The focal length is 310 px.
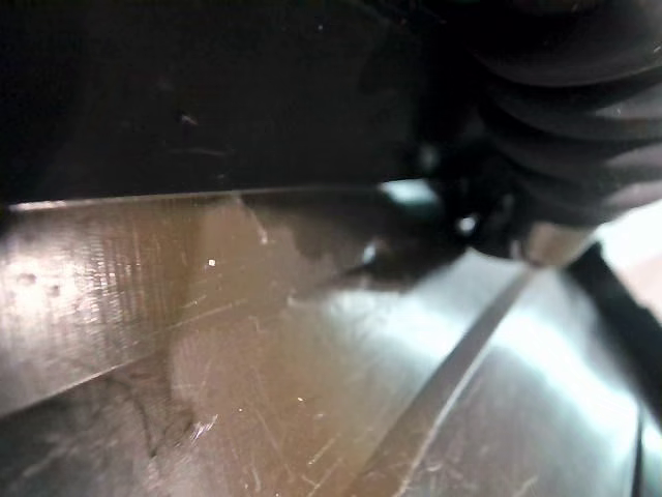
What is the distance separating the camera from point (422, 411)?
72 millimetres

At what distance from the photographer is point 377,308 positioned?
73mm

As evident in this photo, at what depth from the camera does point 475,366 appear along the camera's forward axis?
0.088 meters

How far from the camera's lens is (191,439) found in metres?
0.043

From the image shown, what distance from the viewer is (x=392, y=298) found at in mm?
77

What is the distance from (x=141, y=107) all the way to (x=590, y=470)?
0.466 ft

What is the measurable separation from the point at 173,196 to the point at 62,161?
0.59 inches

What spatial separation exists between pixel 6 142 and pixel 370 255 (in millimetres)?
62

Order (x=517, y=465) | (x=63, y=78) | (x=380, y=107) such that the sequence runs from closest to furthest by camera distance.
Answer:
(x=63, y=78) → (x=380, y=107) → (x=517, y=465)

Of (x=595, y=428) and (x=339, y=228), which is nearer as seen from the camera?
(x=339, y=228)

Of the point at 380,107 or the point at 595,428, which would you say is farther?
the point at 595,428

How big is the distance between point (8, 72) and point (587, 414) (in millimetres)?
158

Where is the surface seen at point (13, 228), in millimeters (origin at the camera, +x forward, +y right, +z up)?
(39, -41, 4)

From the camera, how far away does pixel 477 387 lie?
8.5 centimetres

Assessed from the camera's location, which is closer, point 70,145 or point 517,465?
point 70,145

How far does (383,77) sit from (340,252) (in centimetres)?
3.5

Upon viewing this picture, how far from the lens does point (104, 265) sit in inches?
1.71

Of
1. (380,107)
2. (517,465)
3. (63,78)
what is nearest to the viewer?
(63,78)

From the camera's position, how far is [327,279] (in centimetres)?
6.7

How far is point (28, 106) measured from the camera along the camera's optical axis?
0.109 ft

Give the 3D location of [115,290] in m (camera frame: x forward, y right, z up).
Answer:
(0.043, -0.031, -0.004)

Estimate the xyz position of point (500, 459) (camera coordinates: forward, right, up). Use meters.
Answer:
(0.079, 0.040, -0.050)
